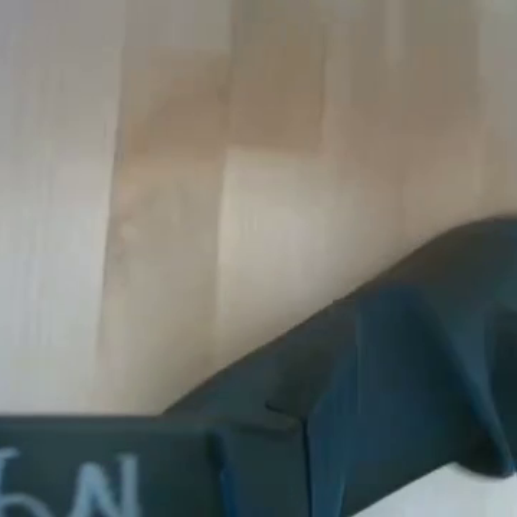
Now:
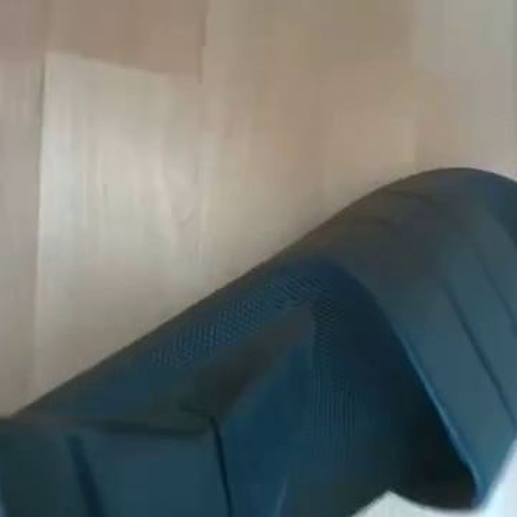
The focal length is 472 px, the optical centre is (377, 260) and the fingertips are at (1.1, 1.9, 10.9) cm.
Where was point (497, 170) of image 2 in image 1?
out of view
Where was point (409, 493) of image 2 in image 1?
[466, 462]
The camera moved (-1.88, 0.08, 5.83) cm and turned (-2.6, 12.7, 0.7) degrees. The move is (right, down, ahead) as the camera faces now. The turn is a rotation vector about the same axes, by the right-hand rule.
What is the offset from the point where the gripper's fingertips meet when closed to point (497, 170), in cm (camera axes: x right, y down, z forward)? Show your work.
In image 1: out of view, so can't triangulate
Depth by eye ~ 24.3 cm
Right of the camera = (x - centre x) * depth / focal length = (497 - 377) * 24.3 / 472 = 6.2 cm
Down from the camera = (y - centre y) * depth / focal length = (170 - 260) * 24.3 / 472 = -4.6 cm
Offset = (right, down, depth) - fingertips = (6.2, -4.6, 24.3) - (1.1, 1.9, 10.9) = (5.1, -6.5, 13.4) cm
Between the fingers? no
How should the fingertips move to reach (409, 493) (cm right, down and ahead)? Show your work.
In image 1: (466, 462)
Lens distortion: small
Corrected for the turn = (466, 462) rotated by (2.6, -12.7, -0.7) degrees = (362, 433)
Parallax in y = 433 - 493 = -60 px
Pixels from centre = 433 - 260 = 173 px
Depth = (focal length * move down - pixels from centre * move ahead) / parallax = (472 * 0.08 - 173 * 5.83) / (-60) = (37.76 - 1008.59) / (-60) = -970.83 / (-60) = 16.2 cm
Right of the camera = (x - centre x) * depth / focal length = (409 - 377) * 16.2 / 472 = 1.1 cm
Down from the camera = (y - centre y) * depth / focal length = (493 - 260) * 16.2 / 472 = 8.0 cm
Offset = (right, down, depth) - fingertips = (1.1, 8.0, 16.2) - (1.1, 1.9, 10.9) = (0.0, 6.1, 5.3) cm
Between the fingers? no
